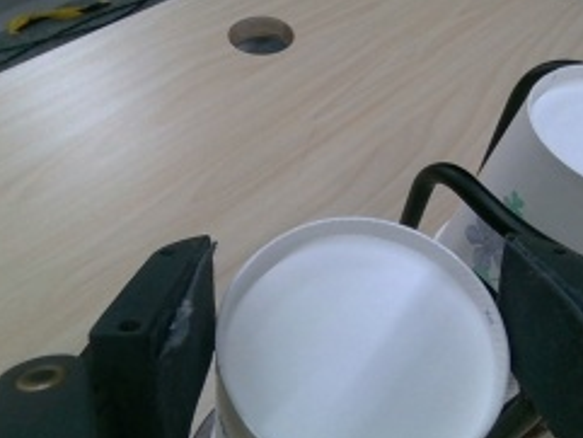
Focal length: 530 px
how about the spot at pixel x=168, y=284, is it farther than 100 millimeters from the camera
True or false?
false
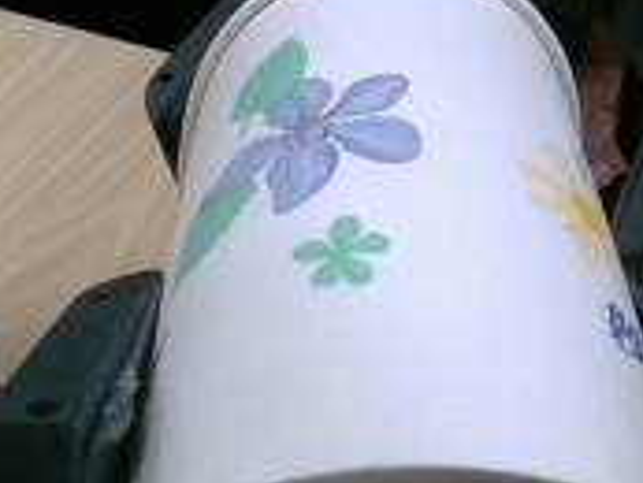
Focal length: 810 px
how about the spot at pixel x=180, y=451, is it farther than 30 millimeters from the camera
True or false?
true
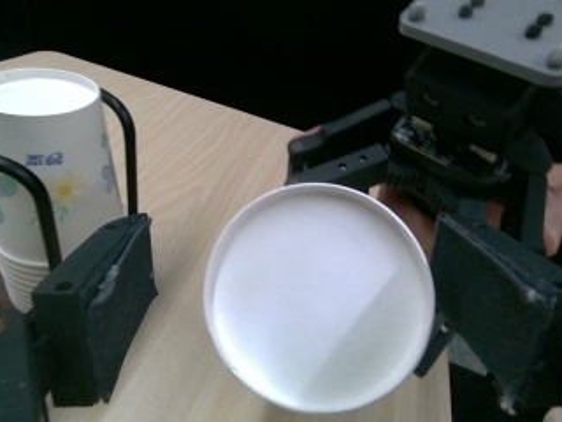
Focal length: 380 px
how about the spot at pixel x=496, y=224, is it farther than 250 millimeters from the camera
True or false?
false
